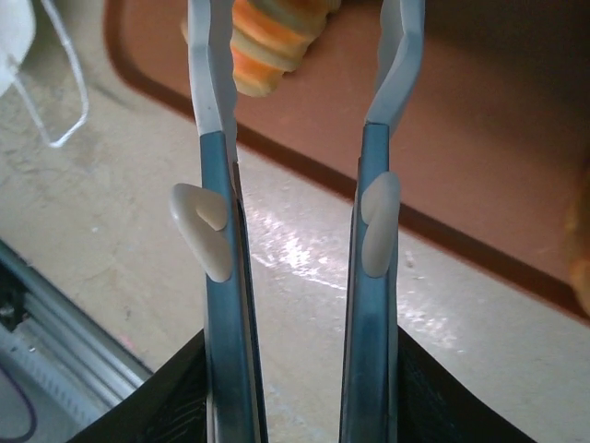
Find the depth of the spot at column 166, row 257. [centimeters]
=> 26.9cm
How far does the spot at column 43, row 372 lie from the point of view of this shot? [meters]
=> 0.402m
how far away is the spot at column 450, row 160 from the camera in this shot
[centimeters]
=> 16.5cm
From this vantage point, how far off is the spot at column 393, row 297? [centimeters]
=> 7.4cm
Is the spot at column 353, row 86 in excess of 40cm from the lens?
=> no
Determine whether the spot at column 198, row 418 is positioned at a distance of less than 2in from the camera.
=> no
